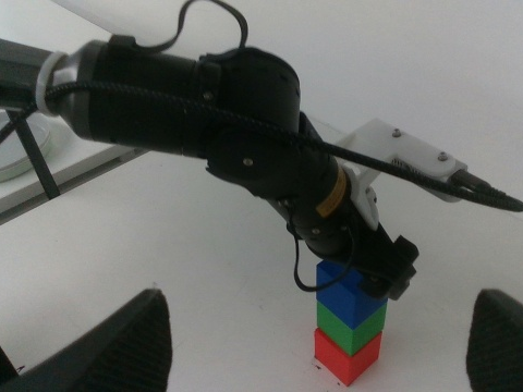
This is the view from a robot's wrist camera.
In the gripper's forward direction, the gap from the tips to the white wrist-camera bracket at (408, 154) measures 25.9cm.
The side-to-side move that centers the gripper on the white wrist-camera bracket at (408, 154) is 8.0cm right.
